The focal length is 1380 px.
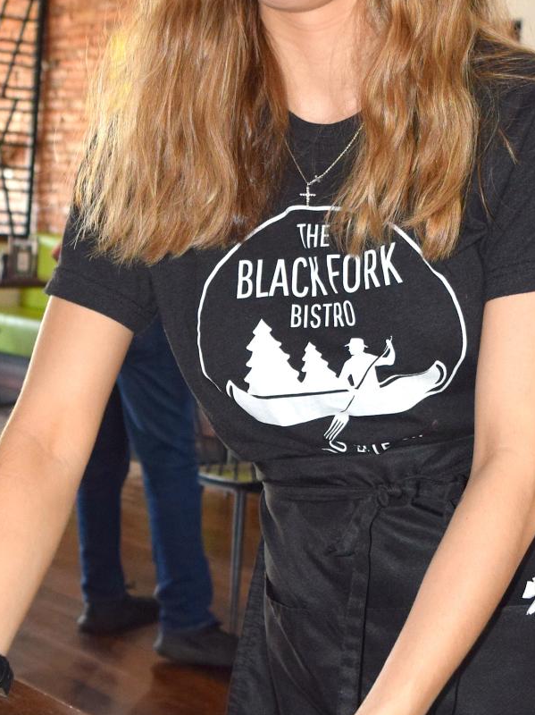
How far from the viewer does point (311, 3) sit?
3.84 ft

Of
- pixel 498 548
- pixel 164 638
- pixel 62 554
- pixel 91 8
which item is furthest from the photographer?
pixel 91 8

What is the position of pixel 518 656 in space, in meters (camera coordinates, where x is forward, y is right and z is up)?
(1.18, 0.21, -0.25)

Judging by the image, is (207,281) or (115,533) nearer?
(207,281)

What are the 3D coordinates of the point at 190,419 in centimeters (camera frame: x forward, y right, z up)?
(390, -22, -17)

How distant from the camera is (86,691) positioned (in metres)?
3.60

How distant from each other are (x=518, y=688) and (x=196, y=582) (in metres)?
2.80

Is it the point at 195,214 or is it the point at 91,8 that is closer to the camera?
the point at 195,214

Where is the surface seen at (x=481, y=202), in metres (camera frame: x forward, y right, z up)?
(1.16, 0.18, 0.13)

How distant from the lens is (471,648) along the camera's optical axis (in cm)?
108

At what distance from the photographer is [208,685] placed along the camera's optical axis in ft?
12.2

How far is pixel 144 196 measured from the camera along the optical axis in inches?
49.5

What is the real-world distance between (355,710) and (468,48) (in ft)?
1.91

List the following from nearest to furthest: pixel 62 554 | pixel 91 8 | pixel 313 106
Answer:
pixel 313 106, pixel 62 554, pixel 91 8

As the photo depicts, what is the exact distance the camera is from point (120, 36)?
1413 millimetres

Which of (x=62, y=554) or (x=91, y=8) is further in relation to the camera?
(x=91, y=8)

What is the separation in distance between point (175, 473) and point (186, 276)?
2676 mm

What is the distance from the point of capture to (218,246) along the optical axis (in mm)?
1237

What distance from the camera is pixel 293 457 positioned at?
48.2 inches

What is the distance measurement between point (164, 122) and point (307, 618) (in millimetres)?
477

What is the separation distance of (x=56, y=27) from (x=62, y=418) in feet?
31.2

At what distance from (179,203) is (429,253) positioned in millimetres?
233

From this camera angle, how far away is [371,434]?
1187 millimetres
